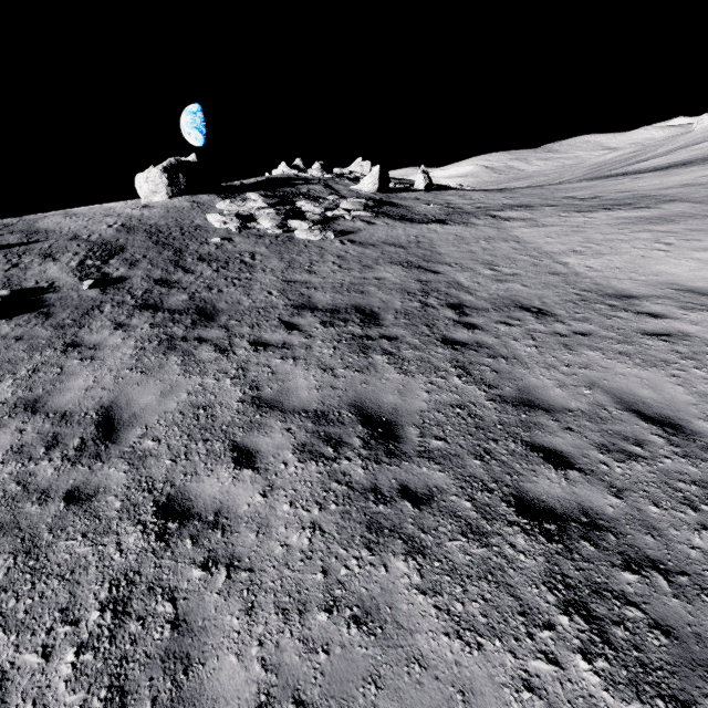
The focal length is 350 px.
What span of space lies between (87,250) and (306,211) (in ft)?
36.7

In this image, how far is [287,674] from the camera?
2.80 m

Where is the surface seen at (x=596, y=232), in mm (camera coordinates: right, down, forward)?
(9421, -4700, 13734)

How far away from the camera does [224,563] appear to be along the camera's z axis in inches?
141

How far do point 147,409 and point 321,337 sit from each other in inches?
142

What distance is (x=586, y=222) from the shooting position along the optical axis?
15133 mm

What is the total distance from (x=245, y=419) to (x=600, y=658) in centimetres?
481

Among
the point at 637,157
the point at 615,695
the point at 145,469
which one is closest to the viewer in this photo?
the point at 615,695

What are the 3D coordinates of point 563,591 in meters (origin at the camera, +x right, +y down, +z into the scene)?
(1.92, 2.18, 3.25)

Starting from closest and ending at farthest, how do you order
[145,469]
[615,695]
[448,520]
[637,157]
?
1. [615,695]
2. [448,520]
3. [145,469]
4. [637,157]

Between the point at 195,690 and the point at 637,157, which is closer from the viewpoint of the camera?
the point at 195,690

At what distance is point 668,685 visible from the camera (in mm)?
2650

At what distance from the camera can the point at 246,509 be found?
13.6 feet

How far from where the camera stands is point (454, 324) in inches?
330

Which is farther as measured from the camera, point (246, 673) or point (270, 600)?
point (270, 600)

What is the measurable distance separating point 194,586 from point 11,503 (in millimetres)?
2827

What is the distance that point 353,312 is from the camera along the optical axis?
909 centimetres

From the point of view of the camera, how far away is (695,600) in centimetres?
316

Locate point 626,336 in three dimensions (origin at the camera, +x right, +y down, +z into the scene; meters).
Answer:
(5.68, -0.36, 7.38)

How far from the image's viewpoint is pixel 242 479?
14.8 ft

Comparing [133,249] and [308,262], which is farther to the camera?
[133,249]

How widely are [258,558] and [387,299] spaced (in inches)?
294

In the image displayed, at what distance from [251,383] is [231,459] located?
187cm
